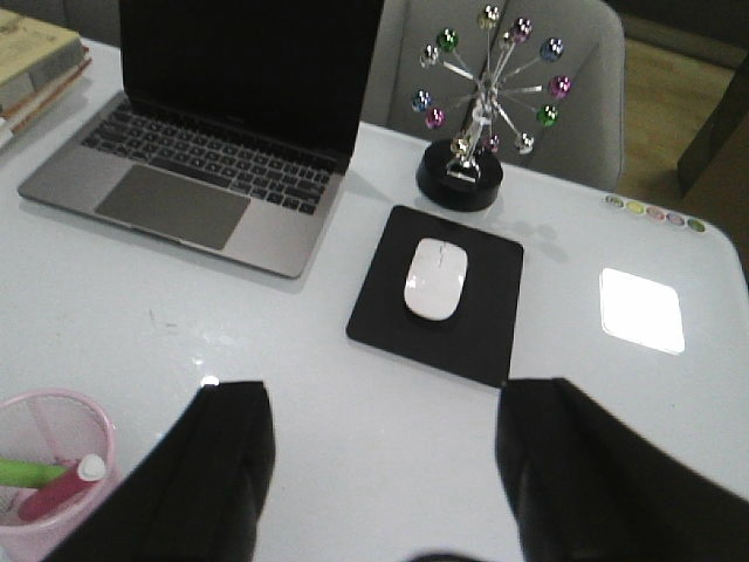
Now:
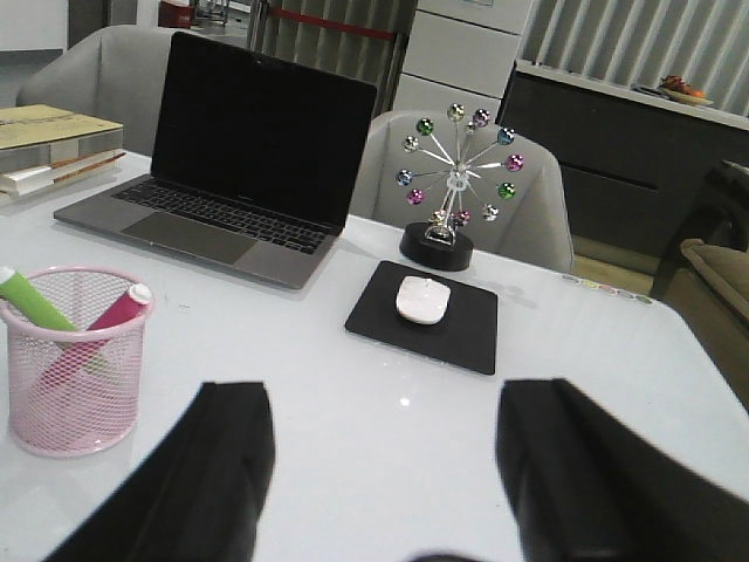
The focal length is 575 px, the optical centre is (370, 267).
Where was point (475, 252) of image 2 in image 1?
[506, 171]
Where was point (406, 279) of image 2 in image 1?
[420, 246]
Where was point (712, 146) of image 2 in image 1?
out of view
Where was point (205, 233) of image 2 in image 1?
[190, 197]
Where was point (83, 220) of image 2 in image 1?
[51, 198]
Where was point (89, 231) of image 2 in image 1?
[60, 209]
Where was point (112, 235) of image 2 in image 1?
[85, 218]
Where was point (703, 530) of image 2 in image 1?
on the gripper
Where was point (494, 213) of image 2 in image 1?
[529, 145]
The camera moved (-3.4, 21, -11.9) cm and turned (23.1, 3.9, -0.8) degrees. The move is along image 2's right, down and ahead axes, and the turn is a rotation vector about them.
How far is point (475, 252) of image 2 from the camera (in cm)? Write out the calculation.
Match in image 1: (506, 171)
Lens distortion: small
Without the rotation = (506, 171) rotated by (-23.1, -3.9, 0.8) degrees = (466, 408)
Shift in y = 408 - 252 = 156 px
Pixels from centre = 408 - 267 = 141 px
Depth = (focal length · move down - pixels from centre · move ahead) / shift = (575 · 21 - 141 · (-11.9)) / 156 = (12075 - (-1677.9)) / 156 = 13752.9 / 156 = 88.2 cm
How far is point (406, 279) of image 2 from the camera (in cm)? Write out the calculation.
Match in image 1: (420, 246)
Lens distortion: small
Without the rotation = (420, 246) rotated by (-23.1, -3.9, 0.8) degrees = (381, 488)
Shift in y = 488 - 279 = 209 px
Pixels from centre = 488 - 267 = 221 px
Depth = (focal length · move down - pixels from centre · move ahead) / shift = (575 · 21 - 221 · (-11.9)) / 209 = (12075 - (-2629.9)) / 209 = 14704.9 / 209 = 70.4 cm
